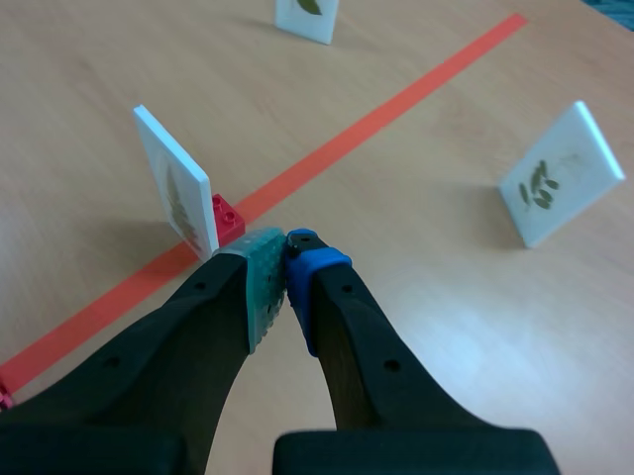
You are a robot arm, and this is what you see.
- Point to a fern card, then give the depth in cm.
= <175, 188>, 22 centimetres
